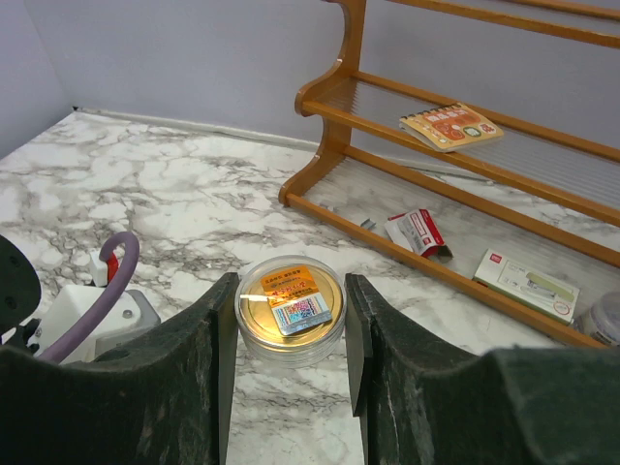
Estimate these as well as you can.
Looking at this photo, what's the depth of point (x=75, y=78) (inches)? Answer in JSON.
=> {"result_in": 30.9}
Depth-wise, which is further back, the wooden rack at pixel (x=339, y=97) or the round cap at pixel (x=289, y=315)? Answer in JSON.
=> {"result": "wooden rack"}
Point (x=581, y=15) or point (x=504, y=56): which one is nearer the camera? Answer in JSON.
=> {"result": "point (x=581, y=15)"}
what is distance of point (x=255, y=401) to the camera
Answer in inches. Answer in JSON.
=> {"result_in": 15.2}
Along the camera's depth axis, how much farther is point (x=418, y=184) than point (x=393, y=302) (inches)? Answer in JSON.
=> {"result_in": 6.1}
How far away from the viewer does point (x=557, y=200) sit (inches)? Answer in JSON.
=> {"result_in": 15.1}
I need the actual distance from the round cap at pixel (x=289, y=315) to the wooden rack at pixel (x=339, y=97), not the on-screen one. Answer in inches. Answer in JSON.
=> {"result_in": 18.3}
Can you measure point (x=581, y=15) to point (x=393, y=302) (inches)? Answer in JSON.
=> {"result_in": 14.4}
